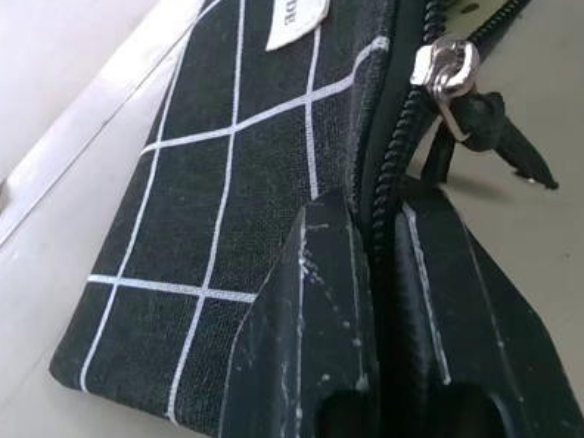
The distance from the camera to pixel [68, 84] is 208 millimetres.
Of the two, pixel [345, 285] and pixel [160, 390], the one nearest the camera is pixel [345, 285].
Pixel [449, 126] sits 80 millimetres from the camera.
distance from pixel [160, 390] to pixel [416, 192] is roughly 84 millimetres
Of pixel [394, 431] and pixel [42, 432], the shallower in depth is pixel [394, 431].
The distance between the lens and pixel [416, 192] is 79 millimetres.
